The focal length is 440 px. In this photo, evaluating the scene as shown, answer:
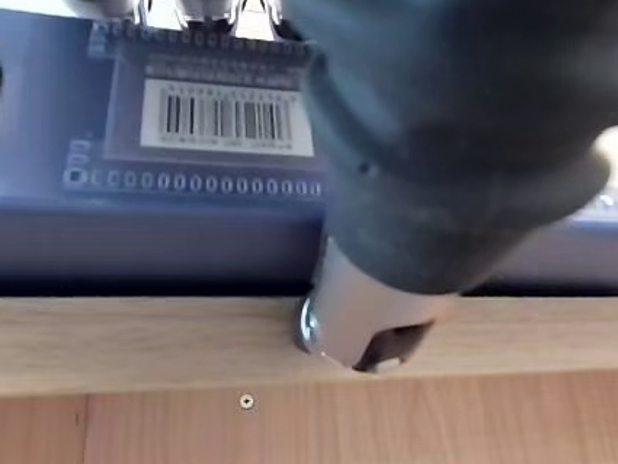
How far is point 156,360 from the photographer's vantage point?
10.3cm

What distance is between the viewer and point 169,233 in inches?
3.59

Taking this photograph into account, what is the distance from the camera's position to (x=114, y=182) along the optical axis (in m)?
0.086

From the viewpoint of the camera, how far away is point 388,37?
51mm

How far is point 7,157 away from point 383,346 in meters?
0.085

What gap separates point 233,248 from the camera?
0.319ft

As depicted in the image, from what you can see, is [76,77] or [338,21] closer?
[338,21]

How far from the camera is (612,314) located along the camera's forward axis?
0.130 meters

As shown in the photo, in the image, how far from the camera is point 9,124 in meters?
0.085

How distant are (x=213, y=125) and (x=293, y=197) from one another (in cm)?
2.5

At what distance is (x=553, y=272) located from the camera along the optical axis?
0.120 meters

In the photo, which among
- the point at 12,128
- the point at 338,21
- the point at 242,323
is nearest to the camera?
the point at 338,21

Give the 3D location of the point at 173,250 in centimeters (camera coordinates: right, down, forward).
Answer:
(-3.0, 0.4, 9.5)

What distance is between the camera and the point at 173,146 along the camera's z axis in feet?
0.305

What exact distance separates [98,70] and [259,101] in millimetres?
37

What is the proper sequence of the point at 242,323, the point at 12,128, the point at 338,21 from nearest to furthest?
the point at 338,21 < the point at 12,128 < the point at 242,323

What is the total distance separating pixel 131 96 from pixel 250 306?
5.6 cm

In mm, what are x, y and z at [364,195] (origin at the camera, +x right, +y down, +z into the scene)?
(8, -6, 67)

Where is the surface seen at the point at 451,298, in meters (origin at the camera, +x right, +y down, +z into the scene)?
(0.026, 0.012, 0.085)

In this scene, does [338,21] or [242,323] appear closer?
[338,21]

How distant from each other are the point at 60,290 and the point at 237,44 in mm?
74

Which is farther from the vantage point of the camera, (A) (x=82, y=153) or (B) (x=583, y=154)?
(A) (x=82, y=153)

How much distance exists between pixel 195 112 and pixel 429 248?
59 millimetres
